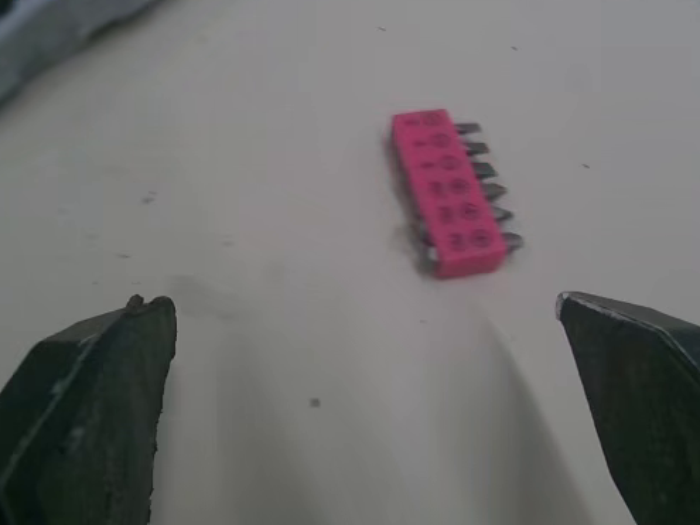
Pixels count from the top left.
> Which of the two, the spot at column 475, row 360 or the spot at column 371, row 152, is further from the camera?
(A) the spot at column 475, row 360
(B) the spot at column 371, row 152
B
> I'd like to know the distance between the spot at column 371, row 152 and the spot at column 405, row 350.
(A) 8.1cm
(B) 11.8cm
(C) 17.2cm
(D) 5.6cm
D
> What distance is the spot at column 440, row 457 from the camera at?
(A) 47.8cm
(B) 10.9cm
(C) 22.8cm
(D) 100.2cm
B
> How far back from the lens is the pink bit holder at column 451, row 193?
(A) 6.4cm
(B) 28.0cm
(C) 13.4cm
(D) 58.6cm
C
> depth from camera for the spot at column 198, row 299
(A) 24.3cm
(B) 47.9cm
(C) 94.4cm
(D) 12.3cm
D
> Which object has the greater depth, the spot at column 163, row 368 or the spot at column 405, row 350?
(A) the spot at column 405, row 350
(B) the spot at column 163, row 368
A
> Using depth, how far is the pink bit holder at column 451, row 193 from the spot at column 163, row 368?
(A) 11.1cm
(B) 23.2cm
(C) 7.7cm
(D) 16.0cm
C
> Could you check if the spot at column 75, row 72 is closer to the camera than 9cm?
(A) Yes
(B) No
B
